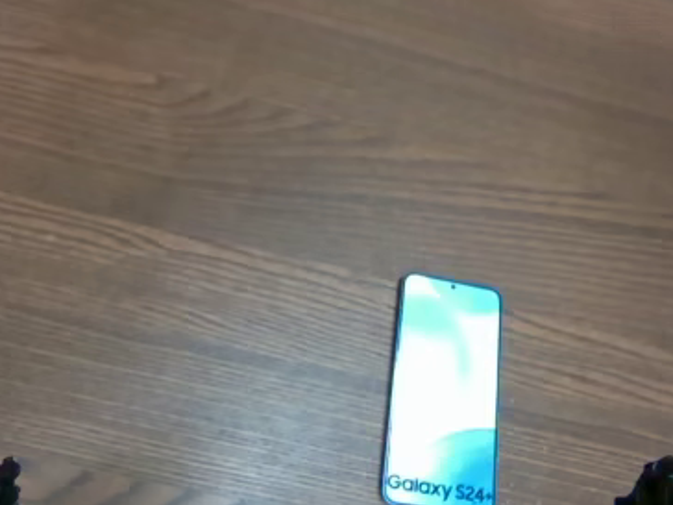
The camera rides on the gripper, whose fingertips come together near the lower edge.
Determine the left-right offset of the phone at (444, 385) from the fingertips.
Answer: It's 9.2 cm to the right.
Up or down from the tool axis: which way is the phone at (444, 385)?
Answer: It's down in the gripper's frame.
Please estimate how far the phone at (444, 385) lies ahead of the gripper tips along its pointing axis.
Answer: 26.6 cm.
